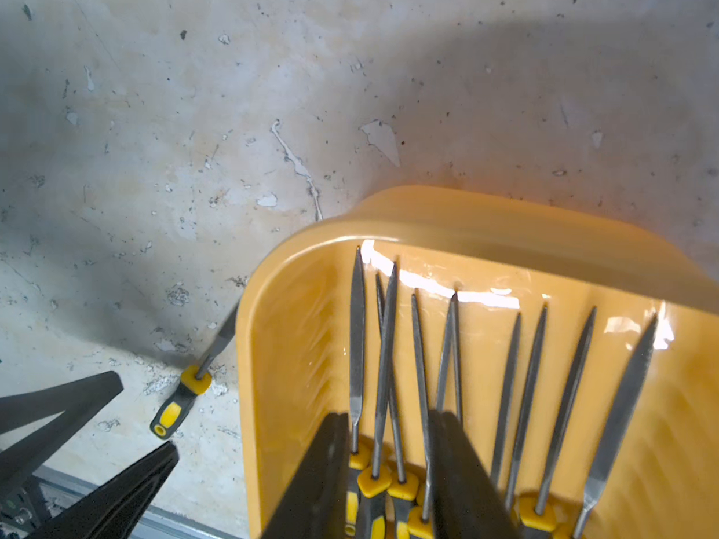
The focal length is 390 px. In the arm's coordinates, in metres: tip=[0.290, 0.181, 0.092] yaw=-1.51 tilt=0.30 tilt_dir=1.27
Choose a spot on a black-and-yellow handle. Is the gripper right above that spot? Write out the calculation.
Black-and-yellow handle: at (192, 386)
Going straight down, the gripper lands at: (432, 268)
Offset right in the image ≈ -0.137 m
Offset up in the image ≈ -0.091 m
Image right, in the arm's axes = (cos(yaw), sin(yaw)) = (cos(-1.51), sin(-1.51)) = (0.061, -0.998)
Image up, in the arm's axes = (-sin(yaw), cos(yaw)) = (0.998, 0.061)
Move = offset right * image right + offset up * image up = -0.137 * (0.061, -0.998) + (-0.091) * (0.998, 0.061) = (-0.099, 0.131) m
Goal = tip + move = (0.290, 0.181) + (-0.099, 0.131) = (0.191, 0.312) m
Length of the move = sqrt((-0.099)^2 + 0.131^2) = 0.164 m
Lined up (within 0.02 m)? 0.164 >= 0.02, so no
